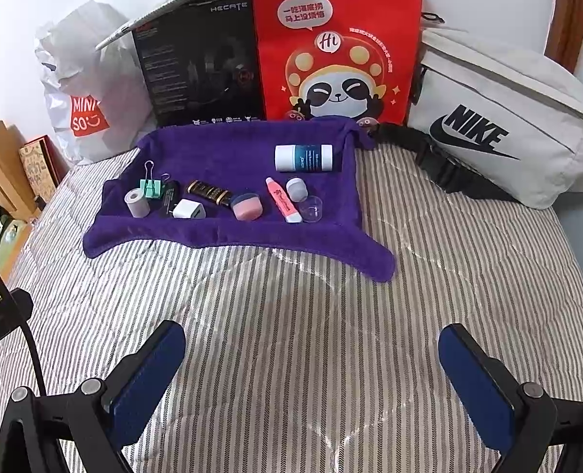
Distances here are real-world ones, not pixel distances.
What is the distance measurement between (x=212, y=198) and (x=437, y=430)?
0.356 metres

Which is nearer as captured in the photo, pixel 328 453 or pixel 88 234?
pixel 328 453

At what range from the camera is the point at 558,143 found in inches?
9.60

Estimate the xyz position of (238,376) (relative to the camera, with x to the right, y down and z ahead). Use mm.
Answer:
(-49, 124, 242)

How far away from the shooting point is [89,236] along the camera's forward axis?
1.110 feet

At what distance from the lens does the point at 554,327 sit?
0.739 ft

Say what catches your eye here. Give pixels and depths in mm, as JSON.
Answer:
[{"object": "grey Nike pouch", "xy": [510, 118], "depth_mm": 285}, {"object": "purple cloth", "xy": [229, 152], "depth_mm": 440}]

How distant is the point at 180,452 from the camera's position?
197 mm

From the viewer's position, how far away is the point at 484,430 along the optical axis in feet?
0.199

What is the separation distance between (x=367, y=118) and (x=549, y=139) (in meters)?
0.279

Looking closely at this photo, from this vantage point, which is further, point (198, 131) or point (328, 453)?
point (198, 131)

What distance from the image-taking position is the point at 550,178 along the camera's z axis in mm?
279

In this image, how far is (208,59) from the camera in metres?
0.393

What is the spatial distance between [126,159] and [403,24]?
50.9 cm

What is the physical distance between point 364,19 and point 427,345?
0.405 m

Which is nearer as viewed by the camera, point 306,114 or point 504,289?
point 504,289

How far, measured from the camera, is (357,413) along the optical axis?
0.694 feet

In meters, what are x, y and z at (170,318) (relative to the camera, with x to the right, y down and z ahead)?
(-0.127, 0.085, 0.283)
